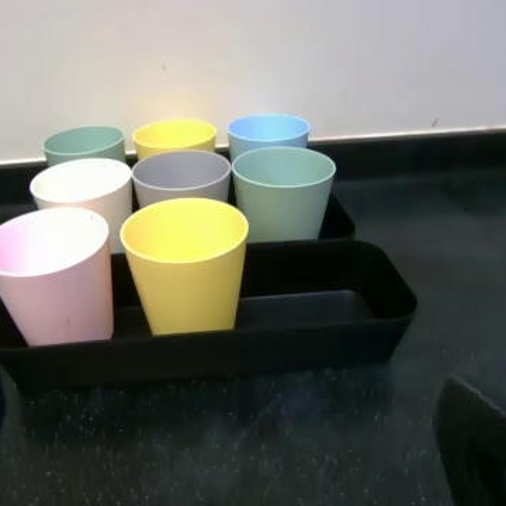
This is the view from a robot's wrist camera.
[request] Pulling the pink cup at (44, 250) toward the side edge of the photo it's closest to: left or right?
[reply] Left
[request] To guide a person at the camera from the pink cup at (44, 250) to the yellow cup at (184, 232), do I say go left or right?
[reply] Right
